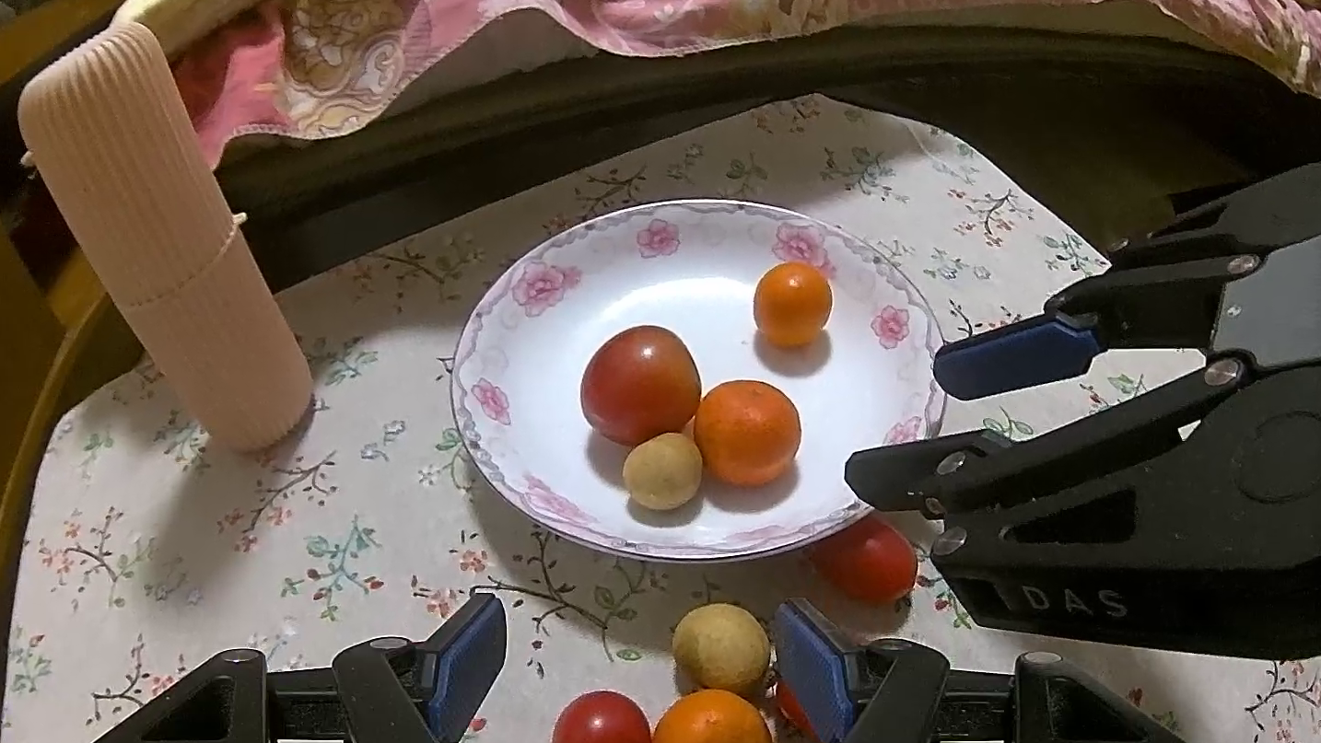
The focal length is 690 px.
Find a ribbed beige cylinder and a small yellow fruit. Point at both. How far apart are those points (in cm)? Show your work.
Ribbed beige cylinder: pixel (106, 127), depth ~ 14.8 cm
Small yellow fruit: pixel (664, 468), depth ~ 21.6 cm
Difference in the image plane ~ 20.4 cm
Depth difference = 21.6 - 14.8 = 6.8 cm
Total distance = sqrt(difference in the image plane**2 + depth difference**2) = sqrt(20.4**2 + 6.8**2) = 21.5 cm
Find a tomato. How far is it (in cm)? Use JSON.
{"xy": [602, 734], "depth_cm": 17.0}
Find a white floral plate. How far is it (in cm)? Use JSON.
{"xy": [680, 264], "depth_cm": 30.0}
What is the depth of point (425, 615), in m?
0.220
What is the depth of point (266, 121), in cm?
23.0
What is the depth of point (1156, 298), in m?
0.125
